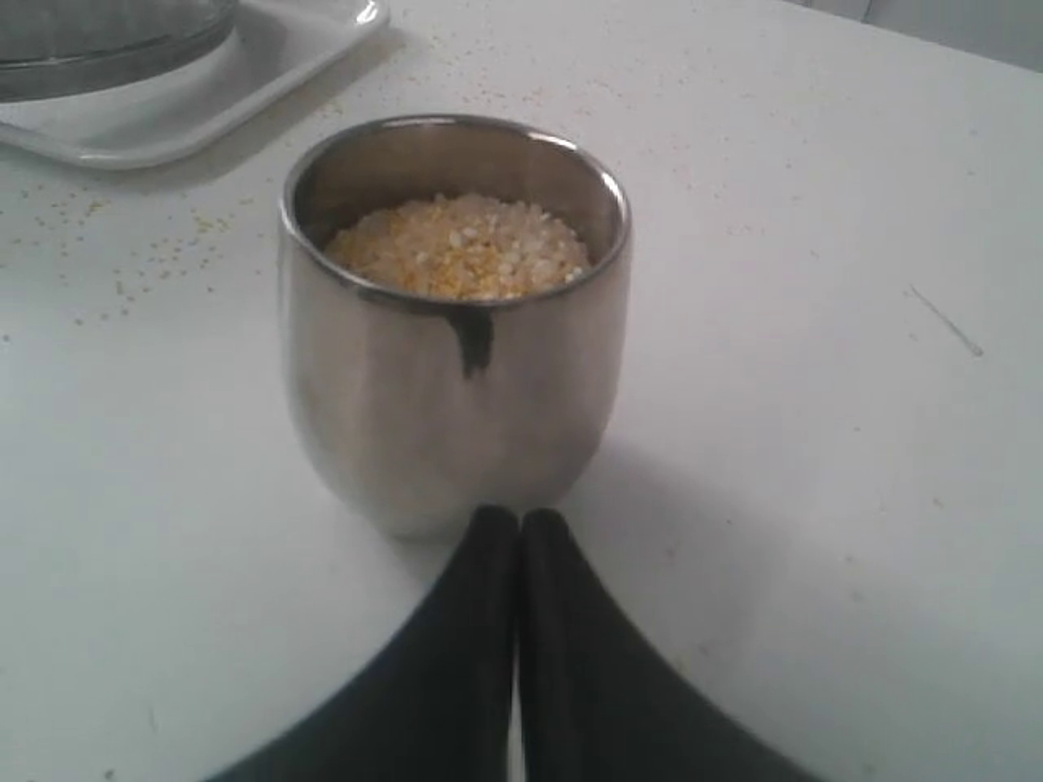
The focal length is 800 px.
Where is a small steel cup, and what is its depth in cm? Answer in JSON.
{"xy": [435, 408], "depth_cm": 14.3}
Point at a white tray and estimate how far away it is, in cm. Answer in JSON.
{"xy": [157, 121], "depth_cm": 31.7}
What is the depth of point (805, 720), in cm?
16.4
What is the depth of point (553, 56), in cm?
40.7
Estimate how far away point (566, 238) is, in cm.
17.5
